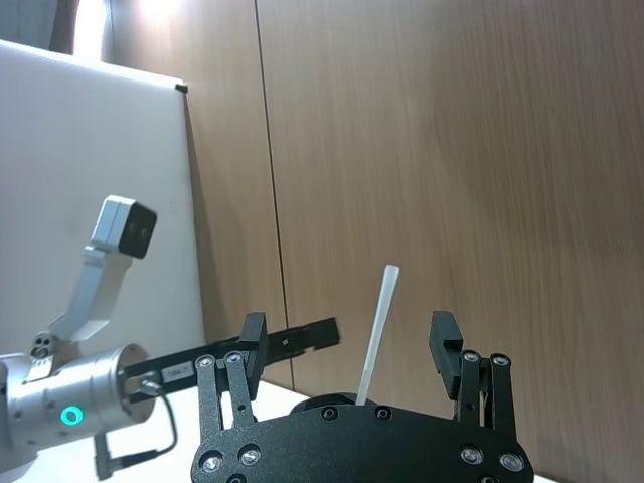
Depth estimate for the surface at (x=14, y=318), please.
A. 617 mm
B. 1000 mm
A.
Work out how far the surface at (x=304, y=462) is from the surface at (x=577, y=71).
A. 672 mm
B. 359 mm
B.
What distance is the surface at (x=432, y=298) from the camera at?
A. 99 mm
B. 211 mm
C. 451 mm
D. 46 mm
C.
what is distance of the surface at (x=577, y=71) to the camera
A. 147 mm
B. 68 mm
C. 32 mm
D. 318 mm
D.
